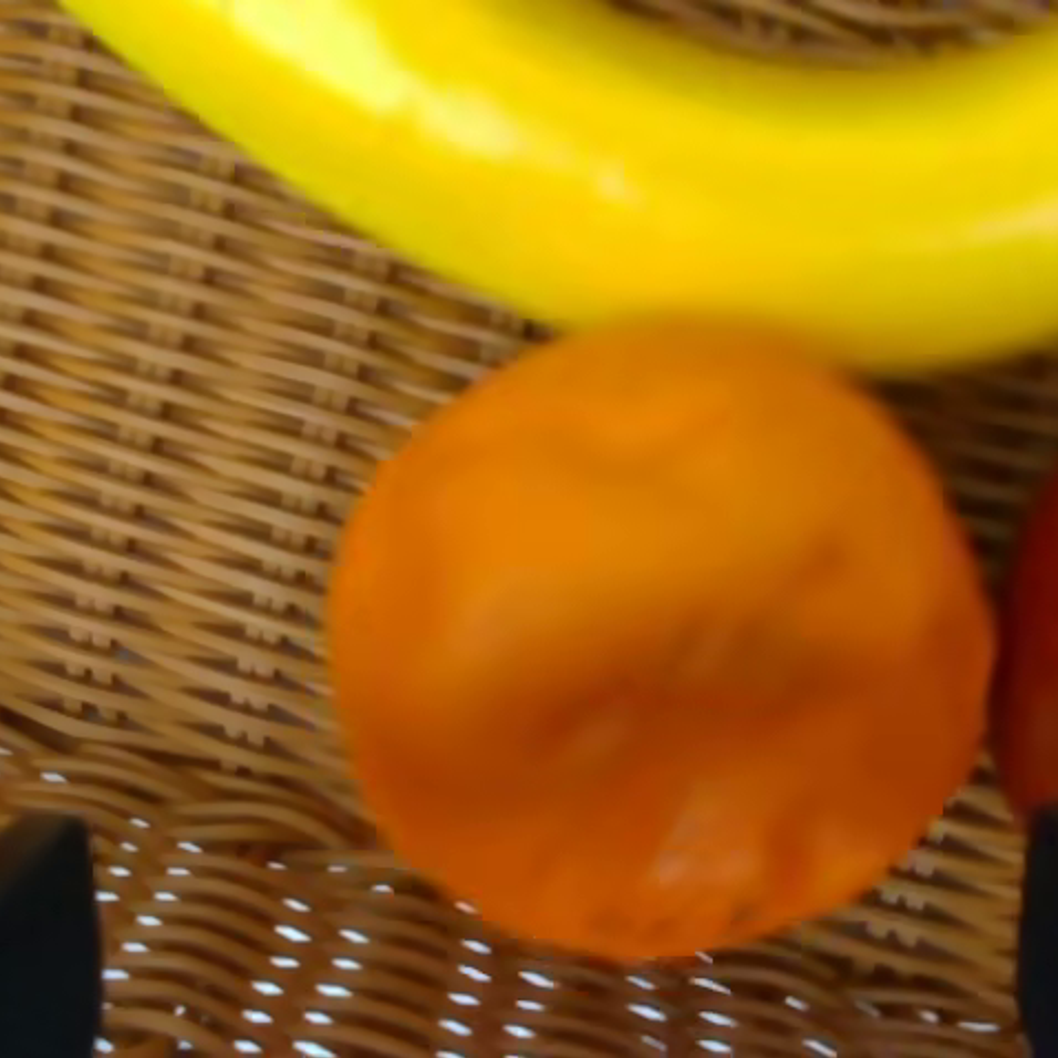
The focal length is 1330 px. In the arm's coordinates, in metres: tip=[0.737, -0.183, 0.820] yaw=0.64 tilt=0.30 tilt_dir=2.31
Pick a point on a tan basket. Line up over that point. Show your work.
Tan basket: pixel (111, 377)
Spot straight below the gripper: (559, 683)
Offset right in the image ≈ -0.070 m
Offset up in the image ≈ 0.048 m
Image right, in the arm's axes = (cos(yaw), sin(yaw)) = (cos(0.64), sin(0.64)) = (0.802, 0.597)
Image up, in the arm's axes = (-sin(yaw), cos(yaw)) = (-0.597, 0.802)
Move = offset right × image right + offset up × image up = -0.070 × (0.802, 0.597) + 0.048 × (-0.597, 0.802) = (-0.085, -0.003) m
Goal = tip + move = (0.737, -0.183) + (-0.085, -0.003) = (0.652, -0.186) m
Length of the move = √((-0.085)² + (-0.003)²) = 0.085 m
Already lined up (within 0.02 m)? 0.085 ≥ 0.02, so no
